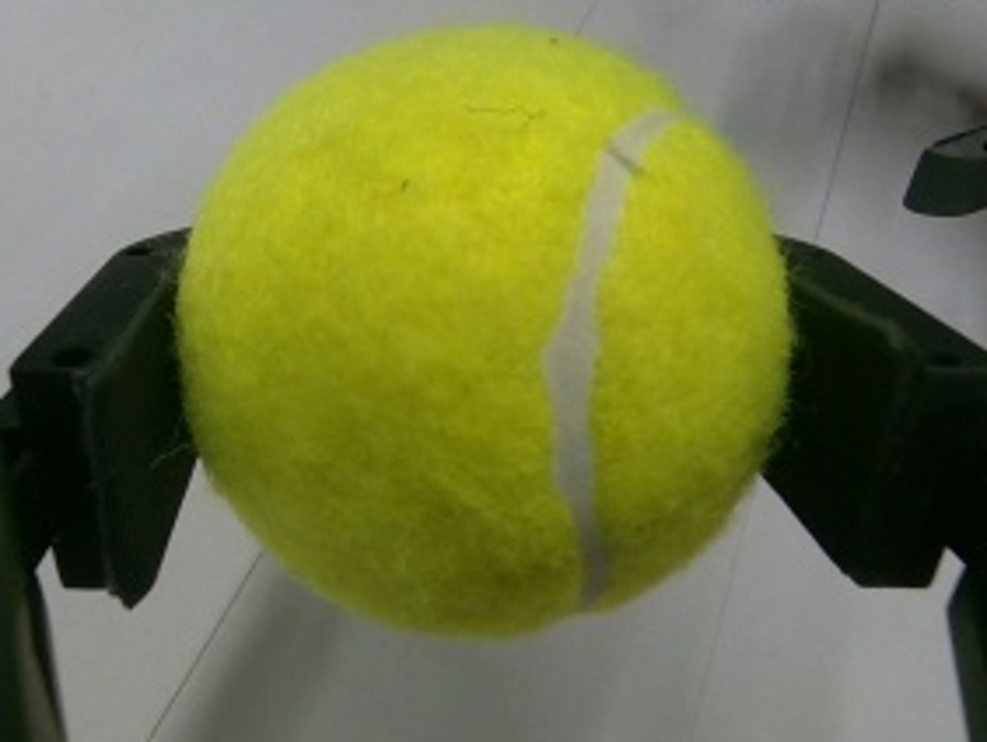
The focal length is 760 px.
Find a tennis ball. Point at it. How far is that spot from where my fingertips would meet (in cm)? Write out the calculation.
Where the fingertips would meet: at (450, 313), depth ≈ 10.8 cm
Tennis ball: at (484, 337), depth ≈ 5.4 cm
Ahead = object depth - fingertip depth = 5.4 - 10.8 = -5.4 cm
Right of the fingertips ≈ 0.0 cm
Down from the fingertips ≈ 0.4 cm
Total distance = sqrt(ahead^2 + right^2 + down^2) = sqrt((-5.4)^2 + 0.0^2 + 0.4^2) = 5.4 cm
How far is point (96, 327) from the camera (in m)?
0.080
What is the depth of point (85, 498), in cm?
7.6
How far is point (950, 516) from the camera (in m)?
0.078
